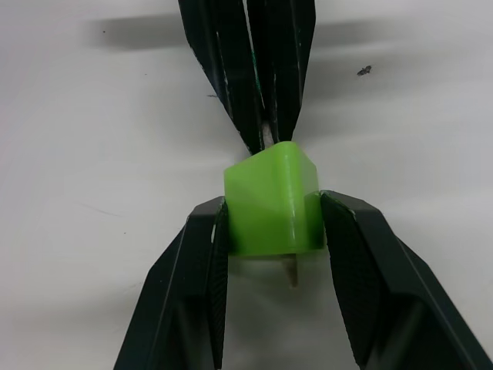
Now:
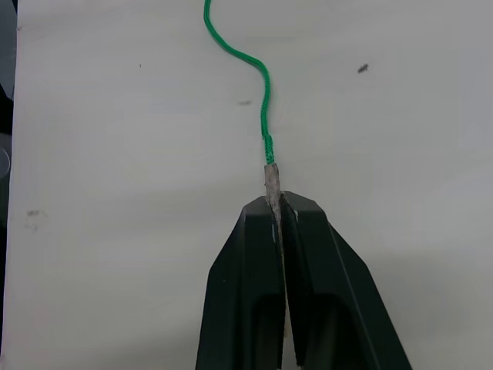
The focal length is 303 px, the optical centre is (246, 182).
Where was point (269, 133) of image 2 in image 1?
moved
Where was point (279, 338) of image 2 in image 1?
on the gripper
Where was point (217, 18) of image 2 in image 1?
out of view
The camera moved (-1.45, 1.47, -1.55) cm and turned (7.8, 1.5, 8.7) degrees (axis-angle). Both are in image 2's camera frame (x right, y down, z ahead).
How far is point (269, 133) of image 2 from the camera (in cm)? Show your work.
In image 1: it moved, so can't triangulate
Estimated depth ~ 12.0 cm
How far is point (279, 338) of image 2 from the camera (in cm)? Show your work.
In image 1: it moves with the camera, so can't triangulate
Estimated depth ~ 6.4 cm
